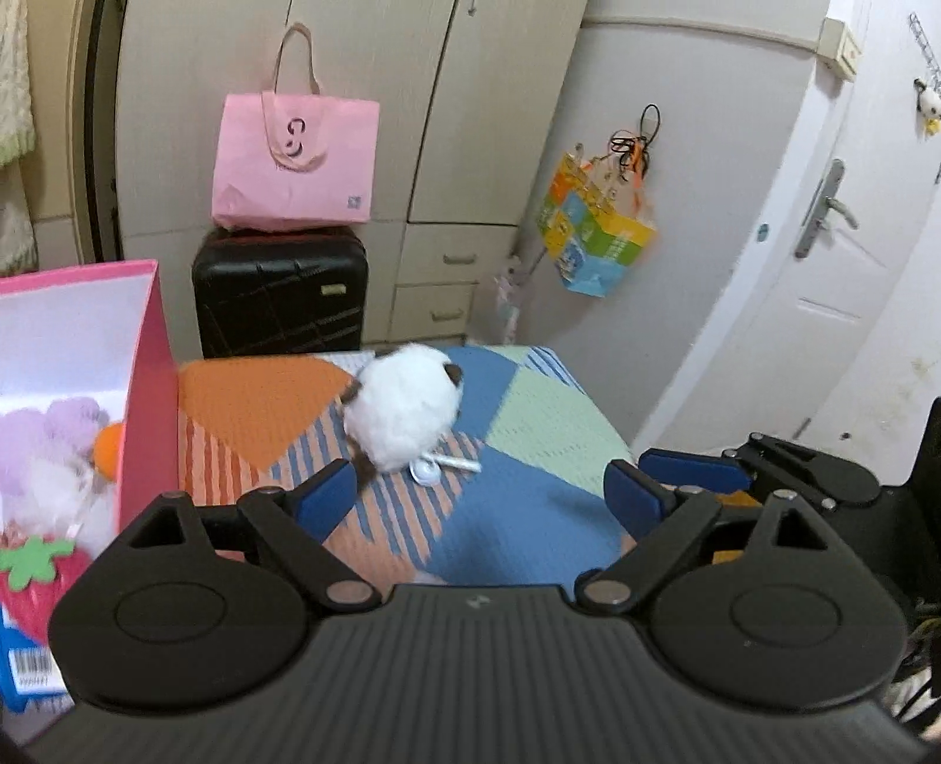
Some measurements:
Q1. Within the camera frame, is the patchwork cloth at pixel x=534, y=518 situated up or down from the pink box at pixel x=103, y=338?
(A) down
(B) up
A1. A

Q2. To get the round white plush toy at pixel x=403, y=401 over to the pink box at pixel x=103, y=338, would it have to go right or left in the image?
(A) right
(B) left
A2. B

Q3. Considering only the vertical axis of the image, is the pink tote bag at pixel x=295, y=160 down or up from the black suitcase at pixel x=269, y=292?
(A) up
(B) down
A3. A

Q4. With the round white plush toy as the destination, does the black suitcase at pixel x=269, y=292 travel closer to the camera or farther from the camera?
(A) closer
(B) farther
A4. A

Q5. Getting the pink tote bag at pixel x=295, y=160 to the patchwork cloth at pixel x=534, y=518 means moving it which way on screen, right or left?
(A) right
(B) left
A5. A

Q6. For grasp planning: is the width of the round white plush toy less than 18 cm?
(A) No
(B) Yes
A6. B

